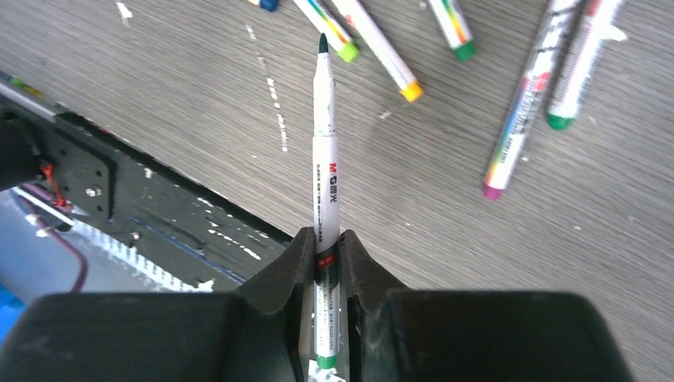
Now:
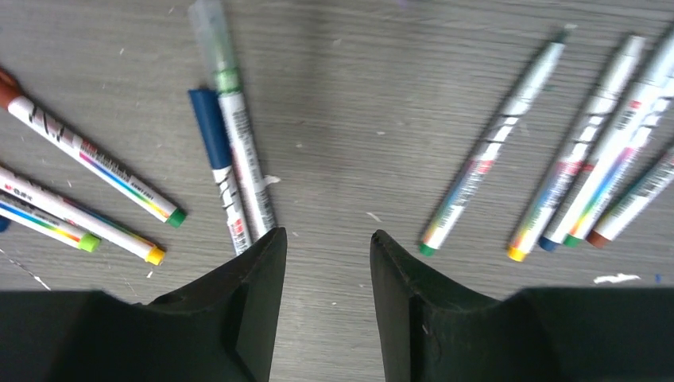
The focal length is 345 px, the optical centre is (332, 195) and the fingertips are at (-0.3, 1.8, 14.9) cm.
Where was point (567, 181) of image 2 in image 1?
out of view
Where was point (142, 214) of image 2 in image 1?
[421, 37]
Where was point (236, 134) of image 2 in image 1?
out of view
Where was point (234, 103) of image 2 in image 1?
out of view
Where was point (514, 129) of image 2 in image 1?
out of view
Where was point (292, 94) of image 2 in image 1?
out of view
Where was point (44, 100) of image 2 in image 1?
out of view
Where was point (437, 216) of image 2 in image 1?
out of view
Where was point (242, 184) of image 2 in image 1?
[588, 22]
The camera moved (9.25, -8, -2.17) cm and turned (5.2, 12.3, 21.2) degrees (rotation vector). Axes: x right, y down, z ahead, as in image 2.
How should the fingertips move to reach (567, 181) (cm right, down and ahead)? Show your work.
Match in image 1: out of view, so can't triangulate
Estimated depth ≈ 19.0 cm
Right of the camera ≈ 13.1 cm
Down from the camera ≈ -0.8 cm
Offset = (right, down, depth) - fingertips = (13.1, -0.8, 19.0) - (-0.3, 1.8, 14.9) = (13.4, -2.6, 4.1) cm
Between the fingers? no
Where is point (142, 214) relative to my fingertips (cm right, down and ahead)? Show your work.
Match in image 1: (421, 37)
Lens distortion: small
With the camera's turn undone = (421, 37) rotated by (-5.2, -12.3, -21.2) degrees = (291, 68)
Parallax in x = 291 - 142 = 149 px
Pixels from centre = 291 - 332 = -41 px
Depth = (focal length × move right - pixels from centre × move ahead) / parallax = (345 × 9.25 - (-41) × (-2.17)) / 149 = (3191.25 - 88.97) / 149 = 3102.28 / 149 = 20.8 cm
Right of the camera ≈ -11.6 cm
Down from the camera ≈ 1.2 cm
Offset = (right, down, depth) - fingertips = (-11.6, 1.2, 20.8) - (-0.3, 1.8, 14.9) = (-11.3, -0.6, 5.9) cm
Between the fingers? no
